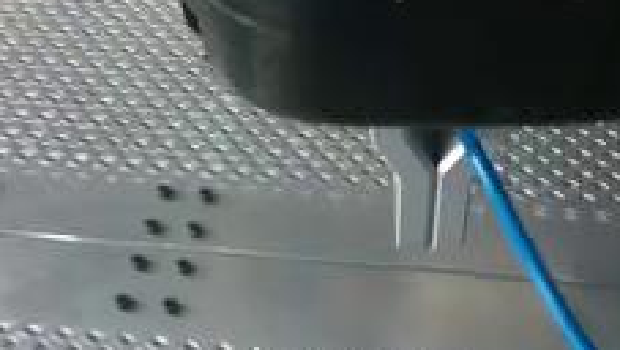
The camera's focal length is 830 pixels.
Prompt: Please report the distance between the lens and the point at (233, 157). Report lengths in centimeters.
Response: 60.2 centimetres.

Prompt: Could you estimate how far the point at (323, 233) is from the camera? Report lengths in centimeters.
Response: 54.9 centimetres.

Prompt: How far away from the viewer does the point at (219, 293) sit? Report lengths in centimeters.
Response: 52.5 centimetres.

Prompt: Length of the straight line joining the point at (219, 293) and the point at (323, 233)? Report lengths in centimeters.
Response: 7.9 centimetres.

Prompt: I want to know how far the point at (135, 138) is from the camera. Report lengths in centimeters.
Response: 62.4 centimetres.

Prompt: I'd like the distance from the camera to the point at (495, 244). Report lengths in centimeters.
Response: 52.9 centimetres.

